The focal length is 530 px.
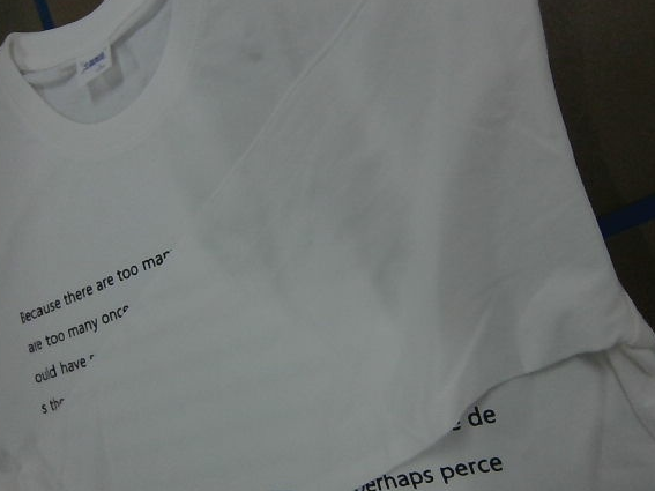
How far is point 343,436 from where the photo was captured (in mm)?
296

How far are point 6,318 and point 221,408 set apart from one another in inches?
7.87

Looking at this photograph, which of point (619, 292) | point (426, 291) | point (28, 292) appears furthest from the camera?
point (28, 292)

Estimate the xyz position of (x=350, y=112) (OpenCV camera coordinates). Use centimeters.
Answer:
(1.2, -7.2, 28.6)

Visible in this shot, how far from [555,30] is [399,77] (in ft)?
0.250

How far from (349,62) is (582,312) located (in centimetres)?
17.2

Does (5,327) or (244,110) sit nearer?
(244,110)

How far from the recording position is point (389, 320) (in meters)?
0.280

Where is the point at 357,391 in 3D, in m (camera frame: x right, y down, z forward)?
(0.016, 0.079, 0.291)

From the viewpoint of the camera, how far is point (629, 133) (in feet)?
0.771

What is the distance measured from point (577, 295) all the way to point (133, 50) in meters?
0.302

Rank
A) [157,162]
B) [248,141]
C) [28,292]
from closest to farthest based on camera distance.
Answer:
1. [248,141]
2. [157,162]
3. [28,292]

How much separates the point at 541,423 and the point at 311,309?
0.129 meters

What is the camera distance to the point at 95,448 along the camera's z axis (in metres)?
0.375

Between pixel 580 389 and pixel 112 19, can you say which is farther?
pixel 112 19

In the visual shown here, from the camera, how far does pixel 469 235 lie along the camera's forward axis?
0.866ft

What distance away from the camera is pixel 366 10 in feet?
0.921

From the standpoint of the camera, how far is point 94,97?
363mm

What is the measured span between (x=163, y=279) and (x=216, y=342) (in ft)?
0.182

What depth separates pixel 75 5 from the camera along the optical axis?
36.7 cm

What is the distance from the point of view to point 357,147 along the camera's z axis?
11.22 inches

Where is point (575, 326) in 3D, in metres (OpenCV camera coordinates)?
(0.114, 0.037, 0.244)
